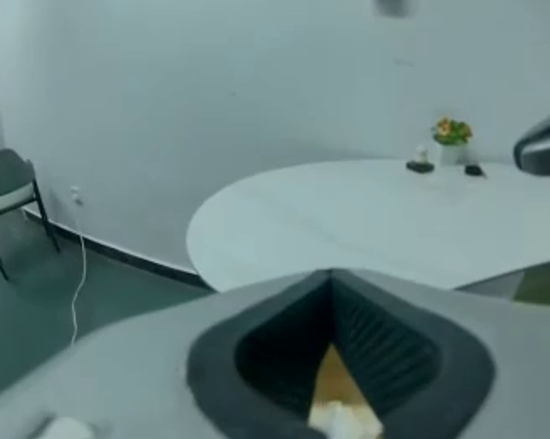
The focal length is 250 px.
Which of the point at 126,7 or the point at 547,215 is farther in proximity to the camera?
the point at 126,7

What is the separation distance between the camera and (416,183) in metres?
0.576

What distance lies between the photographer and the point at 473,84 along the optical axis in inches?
21.65

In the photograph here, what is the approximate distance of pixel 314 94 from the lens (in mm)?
721

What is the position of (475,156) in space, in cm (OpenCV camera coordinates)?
(65.8, -17.3, 65.9)

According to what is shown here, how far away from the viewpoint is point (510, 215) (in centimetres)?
39.8

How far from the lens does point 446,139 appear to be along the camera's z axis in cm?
60.9

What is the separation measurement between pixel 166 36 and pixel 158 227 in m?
0.867

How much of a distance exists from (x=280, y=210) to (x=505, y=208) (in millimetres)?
491

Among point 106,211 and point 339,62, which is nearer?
point 339,62

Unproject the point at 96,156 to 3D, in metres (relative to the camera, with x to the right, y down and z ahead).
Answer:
(-0.932, -0.269, 1.180)

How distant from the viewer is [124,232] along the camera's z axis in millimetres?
1367

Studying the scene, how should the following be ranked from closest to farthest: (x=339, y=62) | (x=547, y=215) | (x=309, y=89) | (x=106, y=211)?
(x=547, y=215) → (x=339, y=62) → (x=309, y=89) → (x=106, y=211)

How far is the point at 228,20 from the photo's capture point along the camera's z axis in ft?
2.214

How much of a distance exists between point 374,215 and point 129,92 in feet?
3.520

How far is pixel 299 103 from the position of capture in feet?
2.460

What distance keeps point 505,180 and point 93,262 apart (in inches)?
80.27

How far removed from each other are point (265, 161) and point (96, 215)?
1.157 meters

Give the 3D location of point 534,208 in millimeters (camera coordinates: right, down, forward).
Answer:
(562, 17, 395)

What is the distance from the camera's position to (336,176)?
2.173 ft

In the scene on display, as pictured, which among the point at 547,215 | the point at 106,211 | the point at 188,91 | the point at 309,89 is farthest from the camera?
the point at 106,211

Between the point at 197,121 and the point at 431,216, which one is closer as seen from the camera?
the point at 431,216

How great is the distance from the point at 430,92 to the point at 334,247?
23.47 inches
